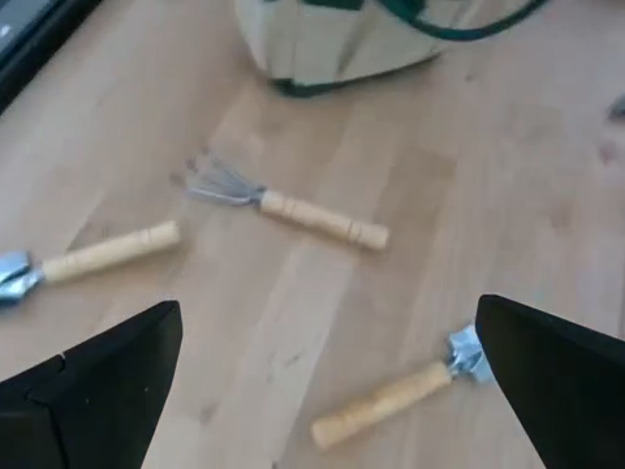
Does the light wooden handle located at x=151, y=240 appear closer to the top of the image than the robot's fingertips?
Yes.
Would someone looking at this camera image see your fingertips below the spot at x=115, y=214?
Yes.
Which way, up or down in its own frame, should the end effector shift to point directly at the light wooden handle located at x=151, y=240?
Down.
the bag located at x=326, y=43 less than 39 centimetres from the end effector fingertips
Yes.
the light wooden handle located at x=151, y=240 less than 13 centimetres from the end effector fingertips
No.
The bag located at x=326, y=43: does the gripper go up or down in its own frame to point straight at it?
Up.
